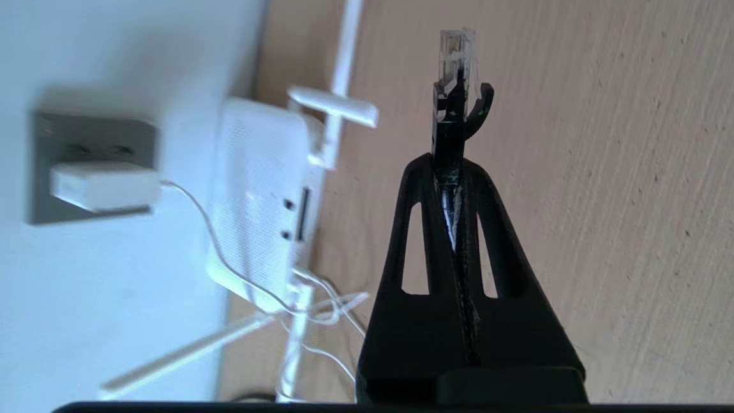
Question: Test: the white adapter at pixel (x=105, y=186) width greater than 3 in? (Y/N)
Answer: N.

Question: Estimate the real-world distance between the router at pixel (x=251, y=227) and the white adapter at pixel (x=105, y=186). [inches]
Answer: Around 5.1 in.

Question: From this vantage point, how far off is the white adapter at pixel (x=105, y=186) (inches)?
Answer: Around 12.1 in.

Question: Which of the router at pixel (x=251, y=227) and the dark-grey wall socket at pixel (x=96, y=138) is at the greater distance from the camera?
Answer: The router.

